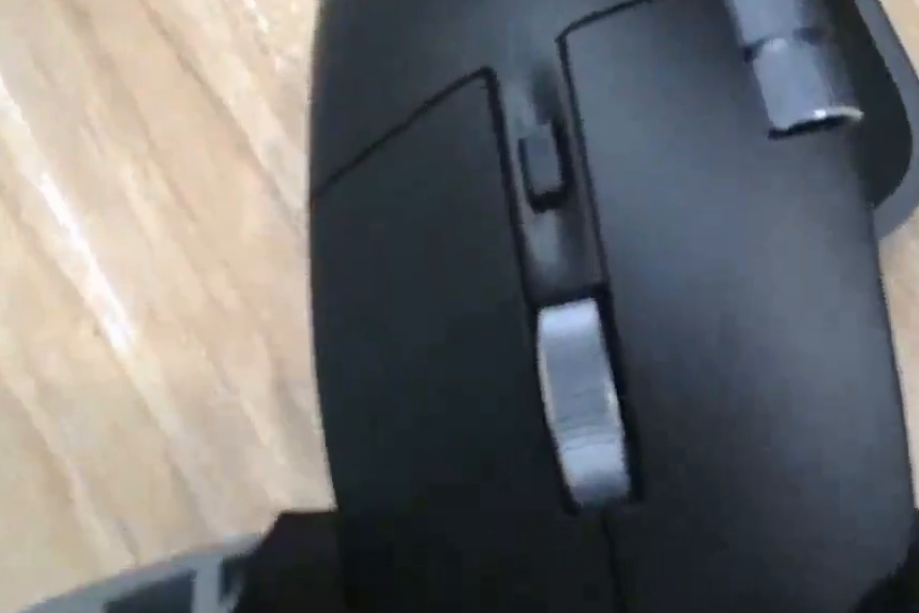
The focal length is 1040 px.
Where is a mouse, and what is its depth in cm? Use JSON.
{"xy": [602, 328], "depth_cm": 9.3}
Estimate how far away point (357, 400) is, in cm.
10.3
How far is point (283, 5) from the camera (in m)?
0.169
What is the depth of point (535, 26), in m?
0.101
